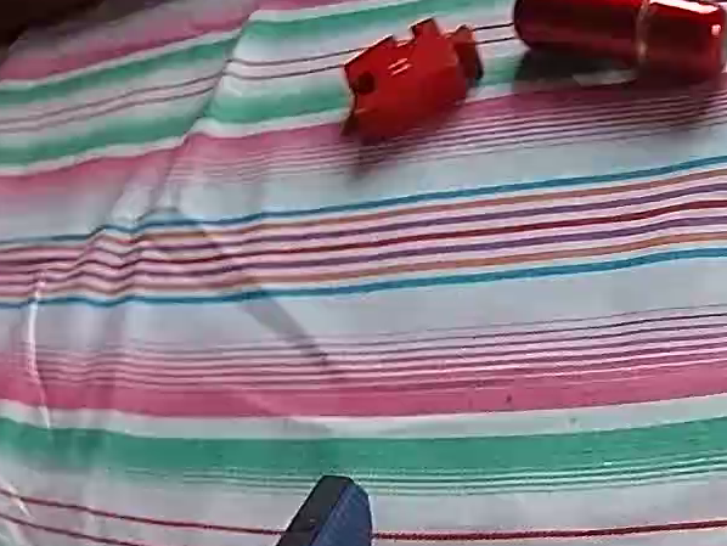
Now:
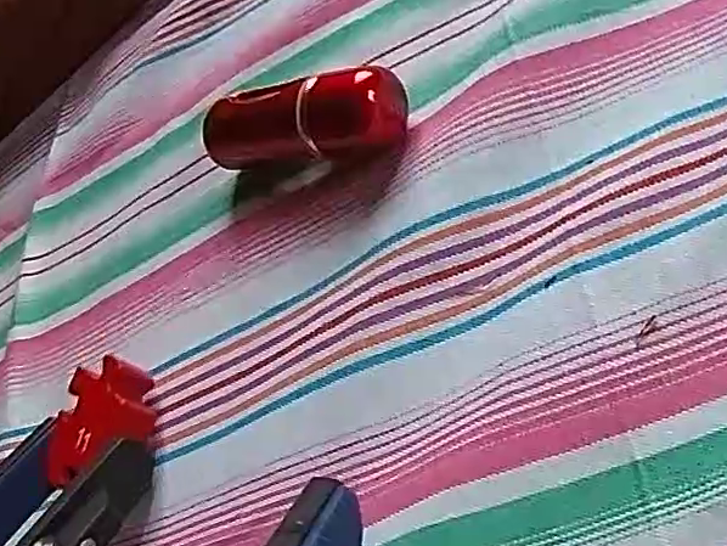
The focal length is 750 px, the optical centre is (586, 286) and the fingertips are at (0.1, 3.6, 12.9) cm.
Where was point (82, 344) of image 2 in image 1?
[292, 156]
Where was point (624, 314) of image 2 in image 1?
out of view
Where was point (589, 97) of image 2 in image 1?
out of view
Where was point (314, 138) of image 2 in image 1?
[647, 45]
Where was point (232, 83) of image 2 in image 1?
out of view
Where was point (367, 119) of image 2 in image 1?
[703, 49]
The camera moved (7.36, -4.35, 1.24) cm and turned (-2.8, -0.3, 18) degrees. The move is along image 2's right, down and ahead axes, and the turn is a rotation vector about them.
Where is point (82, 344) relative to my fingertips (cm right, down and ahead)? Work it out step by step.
Match in image 1: (292, 156)
Lens distortion: too large to triangulate
Estimated depth ≈ 22.6 cm
Right of the camera ≈ -18.3 cm
Down from the camera ≈ 2.1 cm
Offset = (right, down, depth) - fingertips = (-18.3, 2.1, 22.6) - (0.1, 3.6, 12.9) = (-18.4, -1.5, 9.7) cm
Between the fingers? no
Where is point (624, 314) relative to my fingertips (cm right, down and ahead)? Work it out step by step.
Match in image 1: out of view, so can't triangulate
Estimated depth ≈ 16.7 cm
Right of the camera = (x - centre x) × depth / focal length = (624 - 586) × 16.7 / 750 = 0.8 cm
Down from the camera = (y - centre y) × depth / focal length = (314 - 286) × 16.7 / 750 = 0.6 cm
Offset = (right, down, depth) - fingertips = (0.8, 0.6, 16.7) - (0.1, 3.6, 12.9) = (0.7, -3.0, 3.8) cm
Between the fingers? no
